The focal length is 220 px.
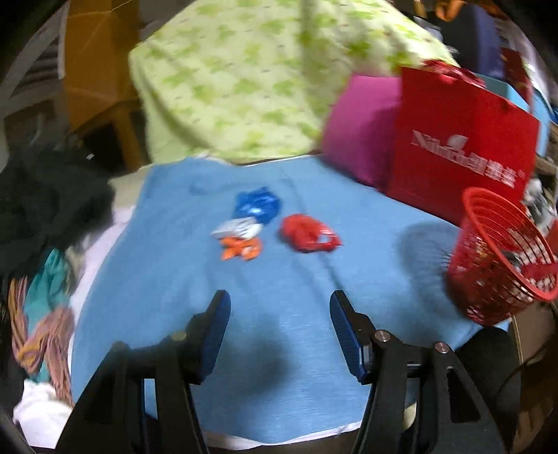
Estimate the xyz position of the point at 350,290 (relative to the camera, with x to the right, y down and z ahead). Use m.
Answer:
(0.106, 0.075, 0.294)

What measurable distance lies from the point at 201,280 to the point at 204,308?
64 millimetres

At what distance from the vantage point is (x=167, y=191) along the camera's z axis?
0.633 metres

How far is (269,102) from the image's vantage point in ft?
2.881

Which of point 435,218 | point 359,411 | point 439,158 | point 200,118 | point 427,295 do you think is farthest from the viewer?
point 200,118

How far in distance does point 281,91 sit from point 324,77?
0.236 meters

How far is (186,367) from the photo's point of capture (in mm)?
62

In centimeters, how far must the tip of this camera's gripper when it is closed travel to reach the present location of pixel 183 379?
8.3

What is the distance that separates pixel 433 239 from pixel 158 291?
1.776 feet

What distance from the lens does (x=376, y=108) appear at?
1.494ft

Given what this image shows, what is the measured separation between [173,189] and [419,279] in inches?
28.11

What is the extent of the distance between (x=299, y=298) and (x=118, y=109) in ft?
3.608

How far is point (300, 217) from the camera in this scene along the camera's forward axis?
36.6cm

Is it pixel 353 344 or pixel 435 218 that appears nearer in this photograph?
pixel 353 344

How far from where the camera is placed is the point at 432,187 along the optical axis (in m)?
0.368

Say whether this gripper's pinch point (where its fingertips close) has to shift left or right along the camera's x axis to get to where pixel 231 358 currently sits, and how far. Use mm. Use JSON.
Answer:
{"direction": "left", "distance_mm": 59}

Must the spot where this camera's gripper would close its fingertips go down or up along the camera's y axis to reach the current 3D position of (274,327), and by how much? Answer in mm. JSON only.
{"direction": "down", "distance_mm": 83}

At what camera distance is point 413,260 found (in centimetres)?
32.1

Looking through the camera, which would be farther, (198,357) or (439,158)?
(439,158)

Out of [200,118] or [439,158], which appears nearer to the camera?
[439,158]

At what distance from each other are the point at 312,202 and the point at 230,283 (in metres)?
0.276

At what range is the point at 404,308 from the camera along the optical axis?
0.257 metres

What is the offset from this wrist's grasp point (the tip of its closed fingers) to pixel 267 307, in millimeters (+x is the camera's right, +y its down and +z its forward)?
(-14, 63, 164)

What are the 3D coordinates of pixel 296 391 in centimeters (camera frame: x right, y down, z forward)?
(2.1, 17.4, 19.8)

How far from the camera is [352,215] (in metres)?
0.439

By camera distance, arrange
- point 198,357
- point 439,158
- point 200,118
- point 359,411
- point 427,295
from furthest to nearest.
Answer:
point 200,118, point 439,158, point 427,295, point 359,411, point 198,357

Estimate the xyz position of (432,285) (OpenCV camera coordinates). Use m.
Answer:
(0.250, 0.075, 0.273)
